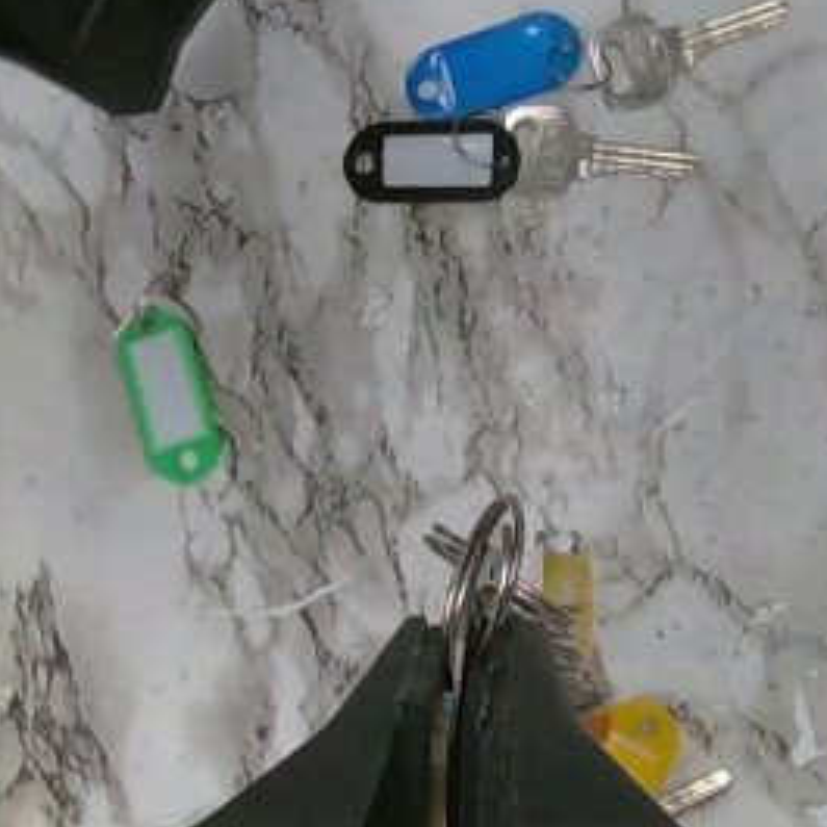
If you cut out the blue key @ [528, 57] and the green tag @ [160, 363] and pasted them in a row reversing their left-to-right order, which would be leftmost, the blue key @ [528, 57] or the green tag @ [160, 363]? The blue key
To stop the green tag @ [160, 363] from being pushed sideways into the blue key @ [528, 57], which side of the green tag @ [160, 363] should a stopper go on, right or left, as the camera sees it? Right
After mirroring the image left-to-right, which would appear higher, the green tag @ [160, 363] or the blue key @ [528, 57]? The blue key
